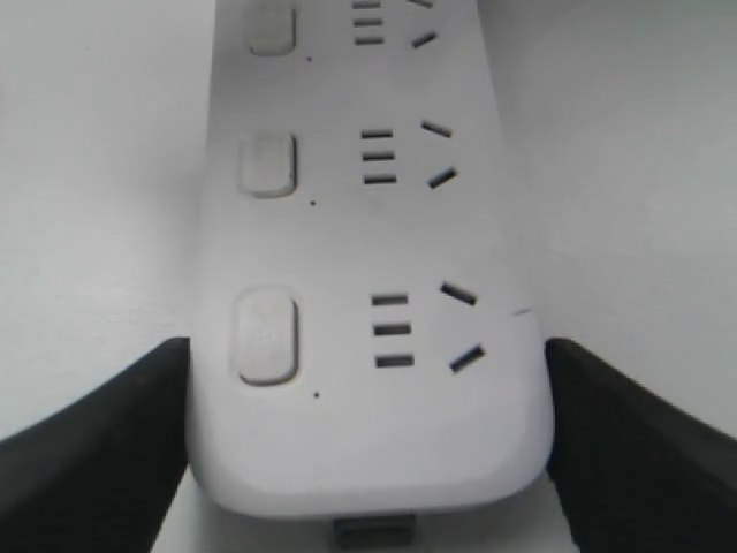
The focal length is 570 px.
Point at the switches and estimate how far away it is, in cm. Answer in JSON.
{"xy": [265, 336], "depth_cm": 10.7}
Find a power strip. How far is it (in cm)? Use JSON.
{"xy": [370, 426], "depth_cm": 10.0}
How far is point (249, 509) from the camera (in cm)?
9.7
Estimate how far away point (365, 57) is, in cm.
13.4
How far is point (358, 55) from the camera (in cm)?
13.5
